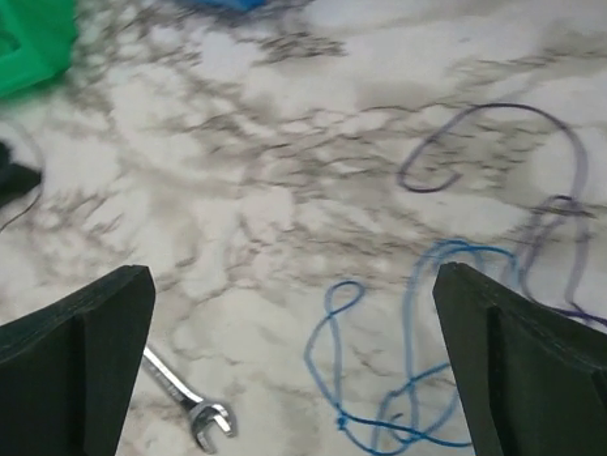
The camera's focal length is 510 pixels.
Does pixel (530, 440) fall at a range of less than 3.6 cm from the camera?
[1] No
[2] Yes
[1]

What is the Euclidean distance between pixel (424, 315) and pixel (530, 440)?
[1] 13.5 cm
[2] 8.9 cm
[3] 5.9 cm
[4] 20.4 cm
[4]

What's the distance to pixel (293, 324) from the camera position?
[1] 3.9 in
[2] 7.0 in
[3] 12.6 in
[3]

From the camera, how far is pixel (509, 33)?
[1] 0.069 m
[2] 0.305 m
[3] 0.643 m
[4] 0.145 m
[2]

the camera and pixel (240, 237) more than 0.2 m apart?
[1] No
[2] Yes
[2]

